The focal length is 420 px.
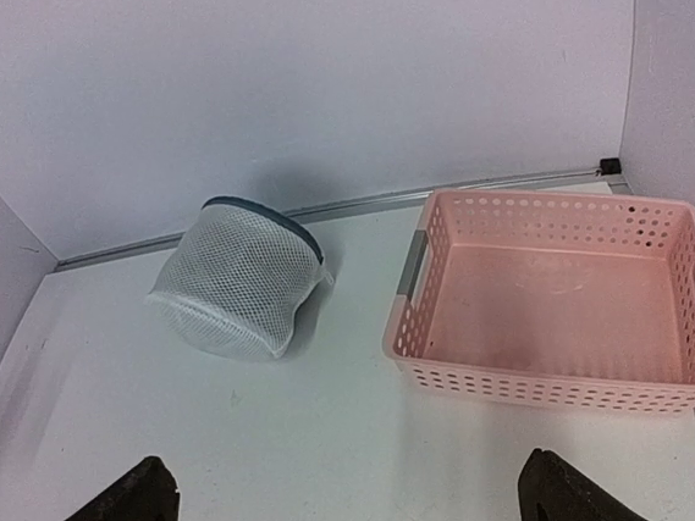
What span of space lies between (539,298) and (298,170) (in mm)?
380

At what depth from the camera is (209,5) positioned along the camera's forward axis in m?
0.426

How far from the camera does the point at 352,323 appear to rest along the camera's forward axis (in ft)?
1.530

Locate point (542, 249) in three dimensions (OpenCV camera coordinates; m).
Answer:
(0.224, -0.014, 0.448)

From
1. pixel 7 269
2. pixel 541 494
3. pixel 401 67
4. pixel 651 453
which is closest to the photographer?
pixel 541 494

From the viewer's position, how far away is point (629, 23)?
37.2cm

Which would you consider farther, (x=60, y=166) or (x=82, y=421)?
(x=60, y=166)

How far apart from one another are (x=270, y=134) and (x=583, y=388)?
49.2 cm

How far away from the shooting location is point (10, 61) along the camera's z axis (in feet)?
1.539

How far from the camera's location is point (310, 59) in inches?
18.79

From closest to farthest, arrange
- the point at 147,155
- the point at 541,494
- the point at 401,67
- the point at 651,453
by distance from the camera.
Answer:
the point at 541,494, the point at 651,453, the point at 401,67, the point at 147,155

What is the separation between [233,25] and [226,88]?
0.092 metres

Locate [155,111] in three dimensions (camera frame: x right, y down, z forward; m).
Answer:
(-0.279, -0.219, 0.544)

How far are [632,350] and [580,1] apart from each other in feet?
1.271

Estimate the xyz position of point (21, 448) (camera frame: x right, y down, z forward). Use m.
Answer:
(-0.521, 0.294, 0.481)

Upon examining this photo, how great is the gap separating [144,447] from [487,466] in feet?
1.265

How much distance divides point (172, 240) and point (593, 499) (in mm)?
750

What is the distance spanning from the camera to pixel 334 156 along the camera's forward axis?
0.587m

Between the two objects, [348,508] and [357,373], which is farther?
[357,373]

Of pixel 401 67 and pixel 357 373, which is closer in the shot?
pixel 357 373

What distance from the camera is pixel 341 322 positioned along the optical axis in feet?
1.550

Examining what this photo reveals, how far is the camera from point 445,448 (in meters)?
0.342

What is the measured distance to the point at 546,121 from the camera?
0.499 metres
